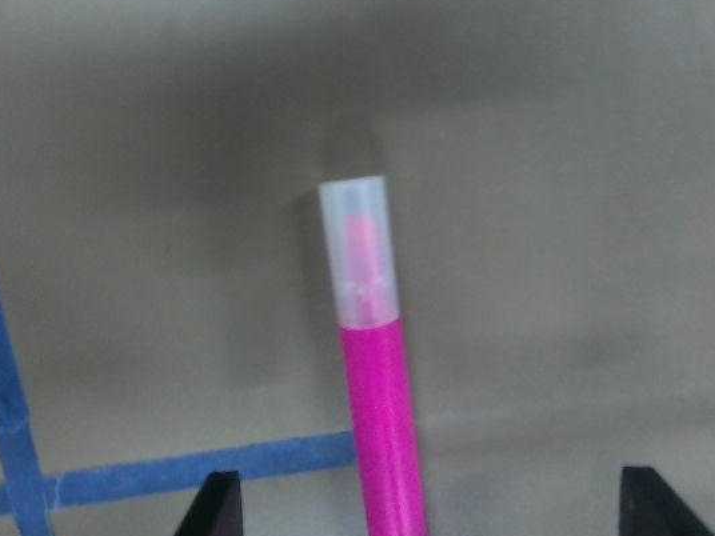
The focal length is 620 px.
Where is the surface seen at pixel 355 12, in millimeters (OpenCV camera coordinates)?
(0, -62, 150)

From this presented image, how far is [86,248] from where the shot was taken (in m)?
0.16

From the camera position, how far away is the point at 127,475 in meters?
0.17

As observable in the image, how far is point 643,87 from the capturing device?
152 millimetres

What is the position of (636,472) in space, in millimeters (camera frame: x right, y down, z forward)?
(62, 46, 137)

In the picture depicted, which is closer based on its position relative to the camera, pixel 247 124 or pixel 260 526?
pixel 247 124

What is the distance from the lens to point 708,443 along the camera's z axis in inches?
6.72

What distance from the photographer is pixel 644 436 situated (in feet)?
0.56

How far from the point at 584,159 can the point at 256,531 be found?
13.5 centimetres

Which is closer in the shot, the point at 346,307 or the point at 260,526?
the point at 346,307

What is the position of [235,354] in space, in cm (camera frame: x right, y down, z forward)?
(-3.2, 2.3, 16.6)

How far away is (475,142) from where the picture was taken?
155 millimetres

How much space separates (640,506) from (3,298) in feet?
0.53

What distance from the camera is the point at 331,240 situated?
0.15 metres

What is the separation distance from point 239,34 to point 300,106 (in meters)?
0.02

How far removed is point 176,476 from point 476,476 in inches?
3.27

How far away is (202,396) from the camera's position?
0.17 meters

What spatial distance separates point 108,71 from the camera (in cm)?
15.3

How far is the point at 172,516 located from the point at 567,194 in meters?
0.14

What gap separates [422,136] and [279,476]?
100mm
